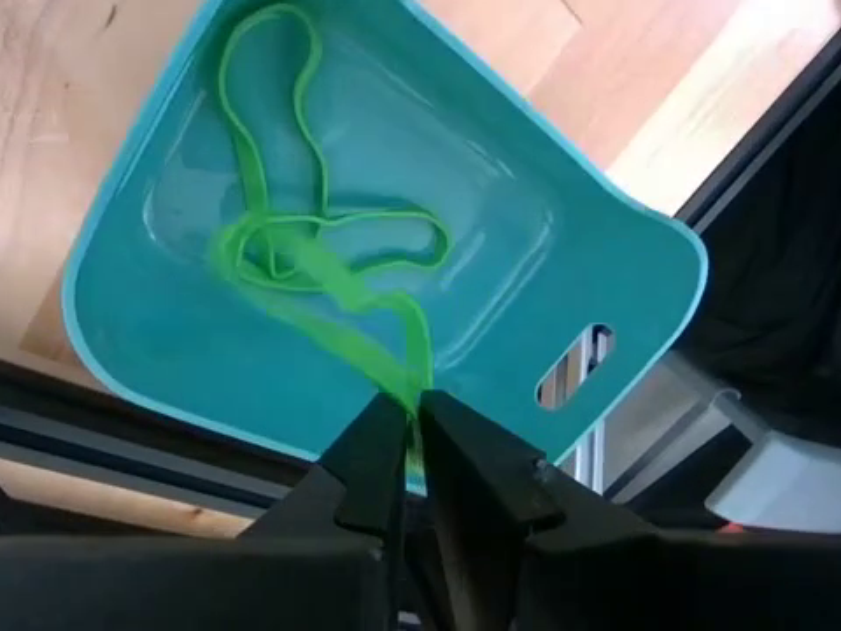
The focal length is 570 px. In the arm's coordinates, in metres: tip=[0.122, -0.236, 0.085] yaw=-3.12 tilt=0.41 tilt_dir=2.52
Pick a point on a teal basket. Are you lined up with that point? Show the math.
Teal basket: at (570, 262)
Going straight down, the gripper lands at: (297, 237)
Gap right in the image ≈ 0.092 m
Gap up in the image ≈ -0.015 m
Image right, in the arm's axes = (cos(yaw), sin(yaw)) = (cos(-3.12), sin(-3.12)) = (-1.000, -0.022)
Image up, in the arm's axes = (-sin(yaw), cos(yaw)) = (0.022, -1.000)
Move = gap right × image right + gap up × image up = 0.092 × (-1.000, -0.022) + (-0.015) × (0.022, -1.000) = (-0.092, 0.013) m
New position = tip + move = (0.122, -0.236) + (-0.092, 0.013) = (0.030, -0.223) m
Length of the move = √((-0.092)² + 0.013²) = 0.093 m
Lined up (within 0.02 m)? 0.093 ≥ 0.02, so no
